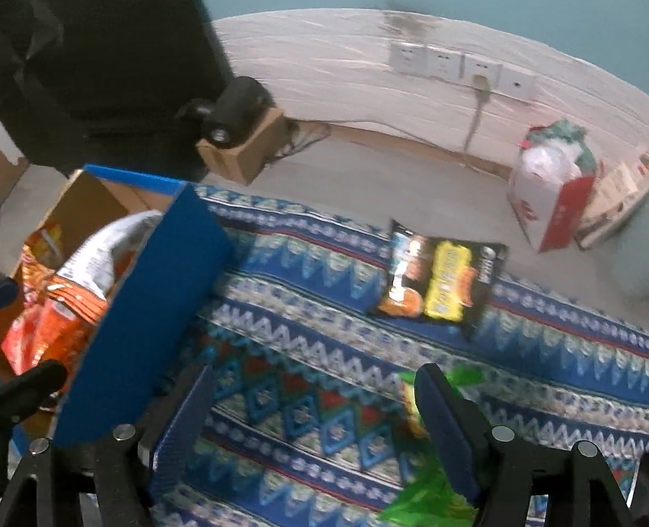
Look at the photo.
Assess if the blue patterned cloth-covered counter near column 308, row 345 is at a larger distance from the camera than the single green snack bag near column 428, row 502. Yes.
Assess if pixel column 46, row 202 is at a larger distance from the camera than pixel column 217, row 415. Yes.
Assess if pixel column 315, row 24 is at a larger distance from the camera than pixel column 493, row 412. Yes.
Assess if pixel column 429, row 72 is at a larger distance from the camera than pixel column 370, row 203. No.
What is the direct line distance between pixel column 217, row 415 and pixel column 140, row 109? 30 inches or so.
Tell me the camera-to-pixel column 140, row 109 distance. Its depth is about 25 inches.
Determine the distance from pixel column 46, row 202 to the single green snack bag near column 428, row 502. Around 74 inches, point to point.
